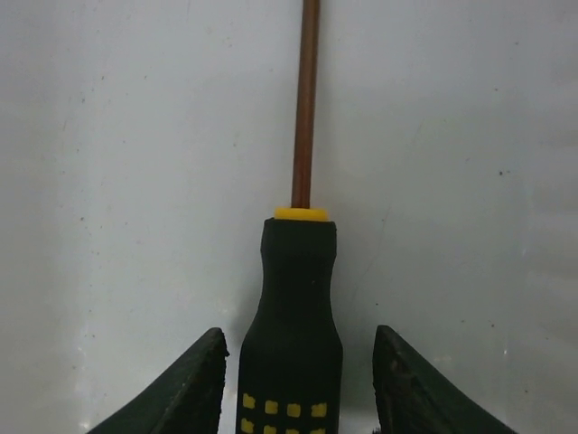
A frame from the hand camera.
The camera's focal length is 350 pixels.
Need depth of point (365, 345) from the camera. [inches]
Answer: 4.0 in
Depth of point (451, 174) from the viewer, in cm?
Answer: 9.6 cm
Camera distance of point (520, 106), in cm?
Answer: 9.0 cm
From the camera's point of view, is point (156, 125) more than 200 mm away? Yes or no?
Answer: No
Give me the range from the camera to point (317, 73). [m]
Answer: 0.100 m
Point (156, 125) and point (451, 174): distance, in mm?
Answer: 88 mm
